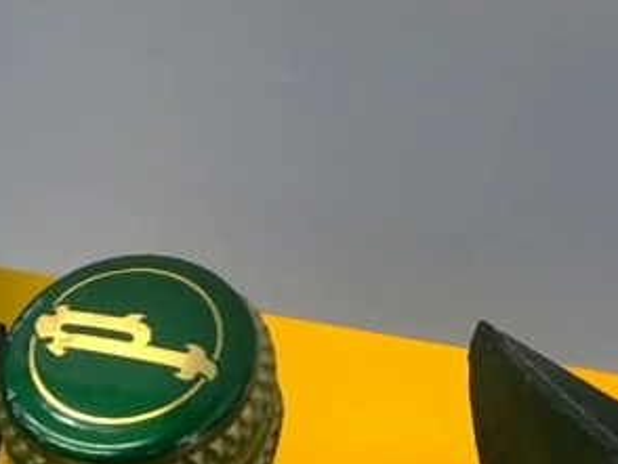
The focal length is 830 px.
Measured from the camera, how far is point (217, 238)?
28.7 cm

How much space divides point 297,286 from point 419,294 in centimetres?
4.3

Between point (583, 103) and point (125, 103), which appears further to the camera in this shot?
point (125, 103)

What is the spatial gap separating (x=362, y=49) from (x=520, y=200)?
67 mm

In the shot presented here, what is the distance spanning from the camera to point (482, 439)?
0.141 meters

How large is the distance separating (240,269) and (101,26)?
10.2 centimetres

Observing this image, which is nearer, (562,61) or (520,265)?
(562,61)

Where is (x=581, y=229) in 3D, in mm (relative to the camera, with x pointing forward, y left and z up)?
(250, -81, 1)

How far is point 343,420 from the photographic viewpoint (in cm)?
27.6

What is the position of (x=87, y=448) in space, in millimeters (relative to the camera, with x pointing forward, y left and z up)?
(87, 24, -23)

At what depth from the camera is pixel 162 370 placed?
0.306ft

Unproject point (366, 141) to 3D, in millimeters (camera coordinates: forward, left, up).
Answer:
(244, -17, 26)

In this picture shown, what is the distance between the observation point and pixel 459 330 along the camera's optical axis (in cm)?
29.4

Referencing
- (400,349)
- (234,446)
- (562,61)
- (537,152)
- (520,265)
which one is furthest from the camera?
(400,349)

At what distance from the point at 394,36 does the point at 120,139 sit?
3.82 inches

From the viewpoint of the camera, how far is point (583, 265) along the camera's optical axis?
0.261 m

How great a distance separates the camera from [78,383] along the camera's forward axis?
0.092 meters

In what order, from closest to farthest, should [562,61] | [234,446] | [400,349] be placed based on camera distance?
[234,446], [562,61], [400,349]

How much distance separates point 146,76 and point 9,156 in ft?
0.227

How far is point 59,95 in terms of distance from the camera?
0.256 m

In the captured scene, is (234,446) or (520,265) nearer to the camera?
(234,446)

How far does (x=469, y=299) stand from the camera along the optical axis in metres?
0.281
